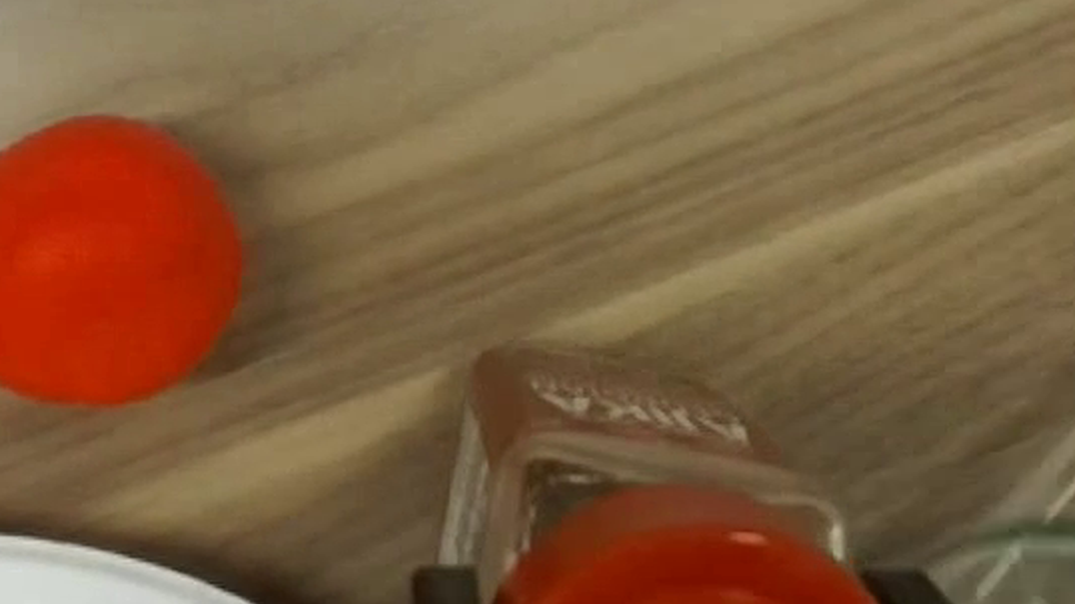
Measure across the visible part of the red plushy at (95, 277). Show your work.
Actual size ~ 4.0 cm
Edge pixels: (26, 139), (154, 395)
Apparent size = sqrt((154 - 26)**2 + (395 - 139)**2) = 286 px
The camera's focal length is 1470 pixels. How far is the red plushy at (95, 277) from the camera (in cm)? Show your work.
Distance = focal length * actual size / apparent size = 1470 * 4.0 / 286 = 20.6 cm
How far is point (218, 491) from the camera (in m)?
0.258
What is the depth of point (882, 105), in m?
0.250
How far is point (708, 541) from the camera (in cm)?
14.9
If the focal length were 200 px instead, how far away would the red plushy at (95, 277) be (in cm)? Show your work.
Distance = focal length * actual size / apparent size = 200 * 4.0 / 286 = 2.8 cm
